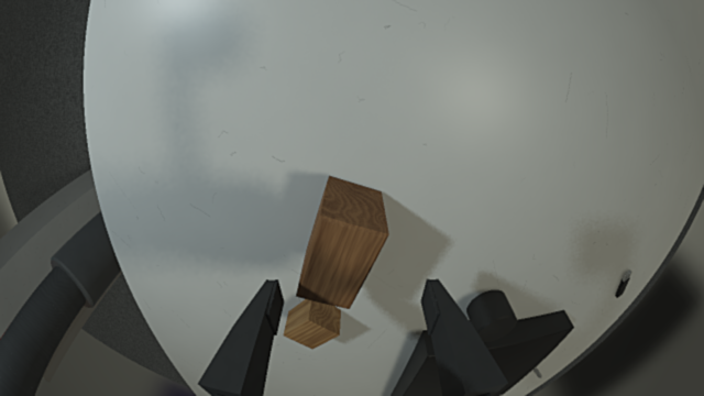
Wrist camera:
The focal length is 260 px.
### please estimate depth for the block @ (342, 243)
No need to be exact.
104 mm

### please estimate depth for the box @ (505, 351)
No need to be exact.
183 mm

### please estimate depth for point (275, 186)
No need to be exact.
137 mm

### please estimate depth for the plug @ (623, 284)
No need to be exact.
184 mm

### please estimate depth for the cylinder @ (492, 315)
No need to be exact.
157 mm

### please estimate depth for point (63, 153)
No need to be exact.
1023 mm

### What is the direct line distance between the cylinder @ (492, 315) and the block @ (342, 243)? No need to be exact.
135 mm

